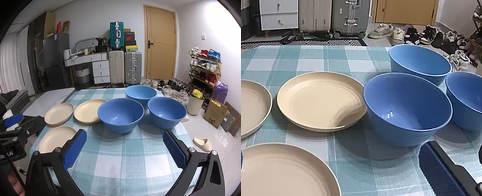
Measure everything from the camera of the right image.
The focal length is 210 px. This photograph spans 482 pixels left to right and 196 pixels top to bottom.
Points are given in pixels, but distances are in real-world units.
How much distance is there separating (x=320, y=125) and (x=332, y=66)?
9.75 inches

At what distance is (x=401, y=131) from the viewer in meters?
0.318

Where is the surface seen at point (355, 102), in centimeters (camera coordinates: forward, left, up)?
(47.3, 1.3, -0.9)

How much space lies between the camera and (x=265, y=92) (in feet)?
1.408

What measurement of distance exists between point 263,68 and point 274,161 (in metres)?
0.324

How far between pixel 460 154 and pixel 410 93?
17.0cm

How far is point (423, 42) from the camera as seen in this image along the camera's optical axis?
203.3 centimetres

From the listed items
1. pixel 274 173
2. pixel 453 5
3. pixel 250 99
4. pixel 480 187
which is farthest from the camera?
pixel 453 5

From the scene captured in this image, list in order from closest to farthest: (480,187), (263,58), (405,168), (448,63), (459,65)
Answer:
(480,187)
(405,168)
(448,63)
(263,58)
(459,65)

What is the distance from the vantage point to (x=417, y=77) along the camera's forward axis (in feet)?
1.423

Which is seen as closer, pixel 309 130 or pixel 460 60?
pixel 309 130

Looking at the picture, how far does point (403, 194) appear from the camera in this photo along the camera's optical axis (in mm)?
311

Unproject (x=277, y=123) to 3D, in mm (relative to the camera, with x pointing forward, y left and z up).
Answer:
(390, 164, -53)

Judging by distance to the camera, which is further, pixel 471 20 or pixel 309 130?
pixel 471 20

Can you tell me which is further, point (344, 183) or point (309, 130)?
point (309, 130)

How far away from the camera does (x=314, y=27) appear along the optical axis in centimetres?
181.1

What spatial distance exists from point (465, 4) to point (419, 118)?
2.290m

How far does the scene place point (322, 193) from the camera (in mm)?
284

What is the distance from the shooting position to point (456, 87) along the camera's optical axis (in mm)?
485

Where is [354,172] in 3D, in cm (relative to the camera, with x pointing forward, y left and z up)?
(33.5, 0.8, -12.2)

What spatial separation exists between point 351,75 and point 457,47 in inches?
71.31

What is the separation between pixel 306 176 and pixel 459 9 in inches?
102.07

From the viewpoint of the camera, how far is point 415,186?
32.6 cm
